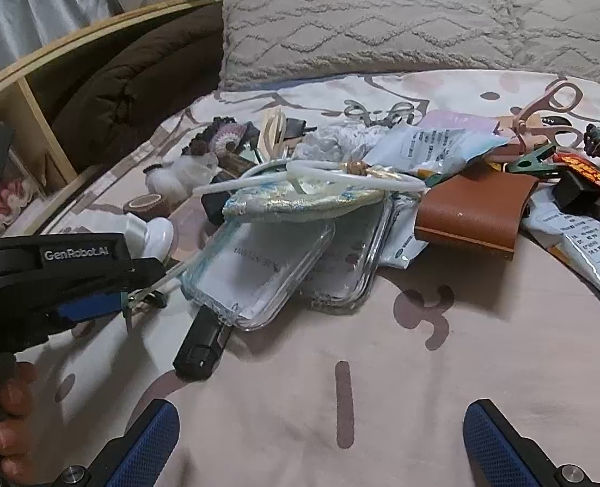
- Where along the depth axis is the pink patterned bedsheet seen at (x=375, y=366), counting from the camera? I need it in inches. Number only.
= 5.0
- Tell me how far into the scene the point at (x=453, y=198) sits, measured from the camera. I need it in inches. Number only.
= 5.7
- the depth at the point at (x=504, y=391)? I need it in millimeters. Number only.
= 98
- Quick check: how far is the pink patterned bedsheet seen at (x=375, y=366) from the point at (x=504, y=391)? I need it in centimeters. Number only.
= 5.4
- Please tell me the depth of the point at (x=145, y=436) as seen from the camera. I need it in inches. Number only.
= 3.0
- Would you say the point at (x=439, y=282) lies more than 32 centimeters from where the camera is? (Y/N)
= N
